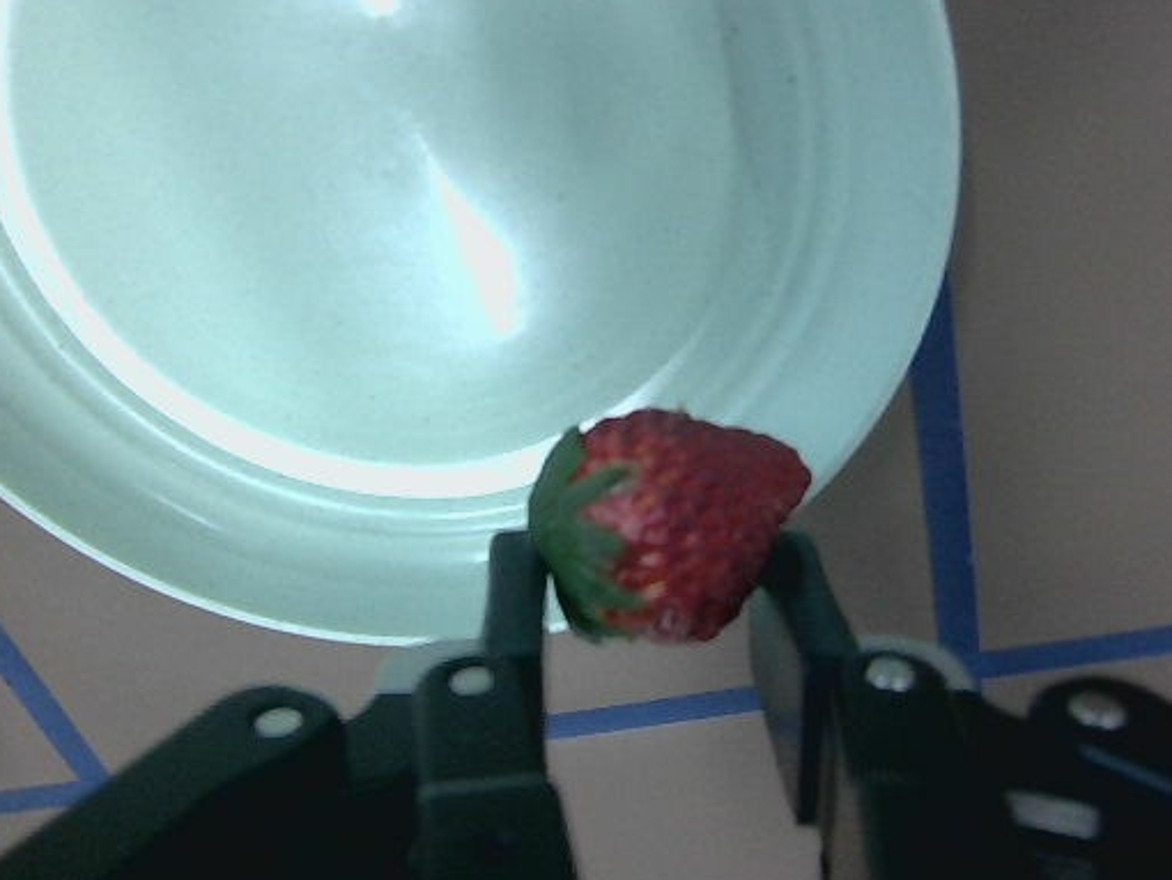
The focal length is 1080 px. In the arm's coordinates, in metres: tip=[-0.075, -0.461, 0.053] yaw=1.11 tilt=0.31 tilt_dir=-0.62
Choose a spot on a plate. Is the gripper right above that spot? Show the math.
Plate: at (306, 150)
Going straight down, the gripper lands at: (655, 391)
Error right in the picture ≈ -0.061 m
Error up in the picture ≈ 0.050 m
Picture right, in the arm's axes = (cos(yaw), sin(yaw)) = (cos(1.11), sin(1.11)) = (0.445, 0.896)
Picture up, in the arm's axes = (-sin(yaw), cos(yaw)) = (-0.896, 0.445)
Move = error right × picture right + error up × picture up = -0.061 × (0.445, 0.896) + 0.050 × (-0.896, 0.445) = (-0.072, -0.032) m
Target = tip + move = (-0.075, -0.461) + (-0.072, -0.032) = (-0.147, -0.493) m
Distance to move = √((-0.072)² + (-0.032)²) = 0.079 m
Lined up (within 0.02 m)? 0.079 ≥ 0.02, so no
